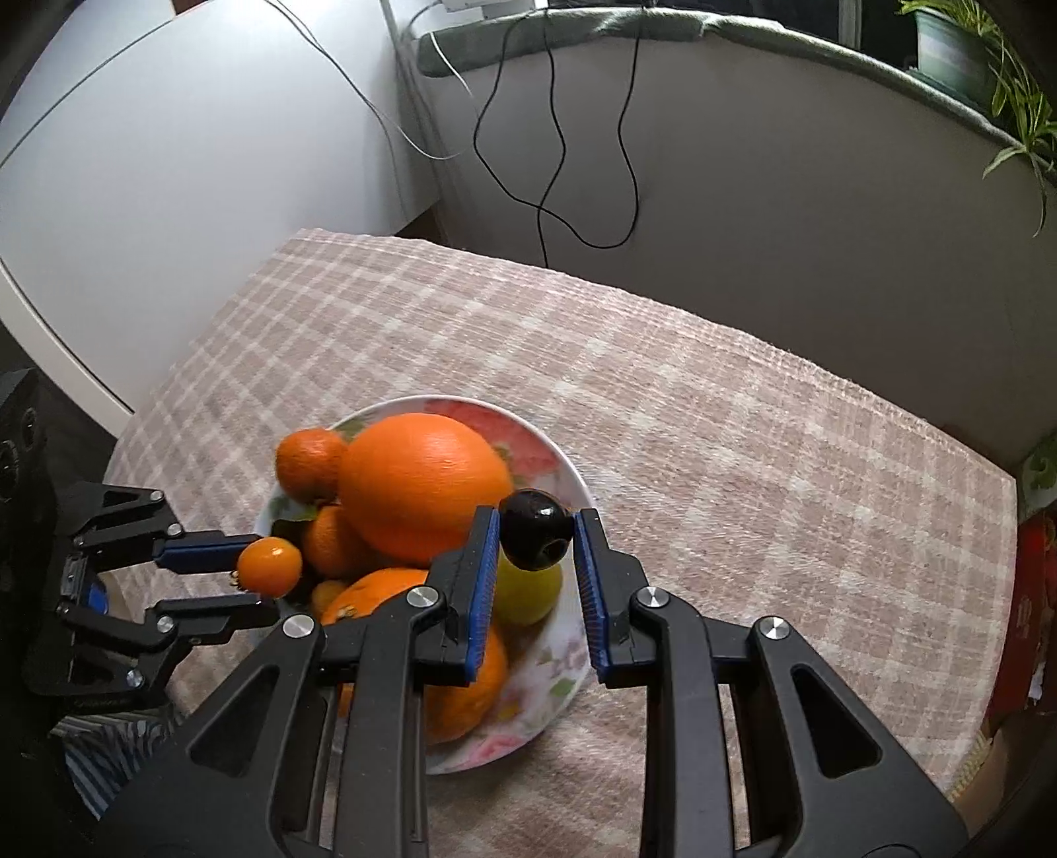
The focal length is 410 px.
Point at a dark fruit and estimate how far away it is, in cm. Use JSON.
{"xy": [536, 528], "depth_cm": 11.6}
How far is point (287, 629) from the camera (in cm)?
6.1
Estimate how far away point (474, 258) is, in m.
0.32
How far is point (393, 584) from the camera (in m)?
0.13
